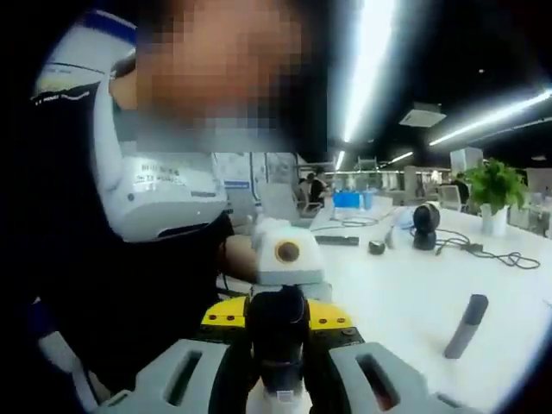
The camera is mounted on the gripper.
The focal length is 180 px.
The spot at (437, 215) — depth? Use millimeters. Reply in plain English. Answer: From where the picture was taken, the spot at (437, 215) is about 403 mm away.
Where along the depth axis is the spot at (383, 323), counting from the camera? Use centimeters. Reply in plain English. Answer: In this image, the depth of the spot at (383, 323) is roughly 19.4 cm.
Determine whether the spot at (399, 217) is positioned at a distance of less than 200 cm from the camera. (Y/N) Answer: Y
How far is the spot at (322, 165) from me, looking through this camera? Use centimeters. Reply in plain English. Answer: The spot at (322, 165) appears at a camera distance of 507.7 cm.
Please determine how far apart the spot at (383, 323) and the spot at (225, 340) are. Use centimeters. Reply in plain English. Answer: The straight-line distance between the spot at (383, 323) and the spot at (225, 340) is 23.4 cm.
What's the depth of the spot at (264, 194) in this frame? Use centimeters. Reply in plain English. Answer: Along the camera's viewing axis, the spot at (264, 194) is 128.6 cm out.
